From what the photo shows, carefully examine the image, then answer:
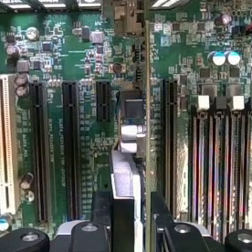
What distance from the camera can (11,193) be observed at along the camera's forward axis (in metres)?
0.219

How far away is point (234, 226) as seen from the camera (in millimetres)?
246

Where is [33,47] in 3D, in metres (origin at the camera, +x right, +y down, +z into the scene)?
(-0.058, -0.049, 0.217)

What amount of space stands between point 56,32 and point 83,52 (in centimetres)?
2.1

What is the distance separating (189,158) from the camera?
23.7 centimetres

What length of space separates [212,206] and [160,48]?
108 mm

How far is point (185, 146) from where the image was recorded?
23.6cm

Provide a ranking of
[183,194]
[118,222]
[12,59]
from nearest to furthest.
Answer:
1. [118,222]
2. [12,59]
3. [183,194]

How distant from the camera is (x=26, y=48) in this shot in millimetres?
217

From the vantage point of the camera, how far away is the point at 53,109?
0.225 meters

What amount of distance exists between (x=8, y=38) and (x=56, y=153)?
78mm

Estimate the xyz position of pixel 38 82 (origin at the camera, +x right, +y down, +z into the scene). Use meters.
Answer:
(-0.053, -0.026, 0.212)

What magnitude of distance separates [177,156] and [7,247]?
0.505 ft

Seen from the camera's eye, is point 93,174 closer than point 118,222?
No

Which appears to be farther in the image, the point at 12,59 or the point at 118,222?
the point at 12,59

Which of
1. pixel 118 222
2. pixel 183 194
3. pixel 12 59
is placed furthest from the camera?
pixel 183 194

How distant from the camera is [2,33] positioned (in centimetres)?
21.4

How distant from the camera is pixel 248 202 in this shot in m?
0.243

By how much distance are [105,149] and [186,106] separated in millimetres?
58

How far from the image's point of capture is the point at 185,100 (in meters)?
0.230

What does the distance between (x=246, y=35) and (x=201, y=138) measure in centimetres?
6.9

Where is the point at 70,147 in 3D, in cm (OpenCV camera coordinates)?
(-3.6, 1.3, 22.8)

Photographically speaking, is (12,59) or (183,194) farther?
(183,194)
